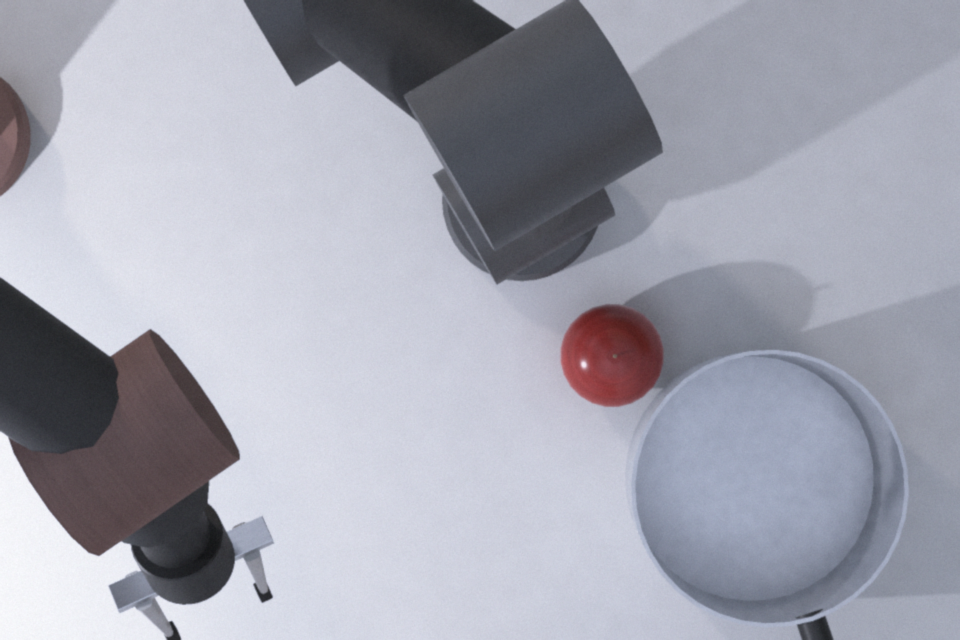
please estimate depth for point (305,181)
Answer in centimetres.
176 centimetres.

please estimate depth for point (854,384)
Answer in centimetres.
164 centimetres.

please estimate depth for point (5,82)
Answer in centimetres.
174 centimetres.

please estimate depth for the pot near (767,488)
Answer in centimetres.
175 centimetres.

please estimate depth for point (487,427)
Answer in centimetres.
176 centimetres.

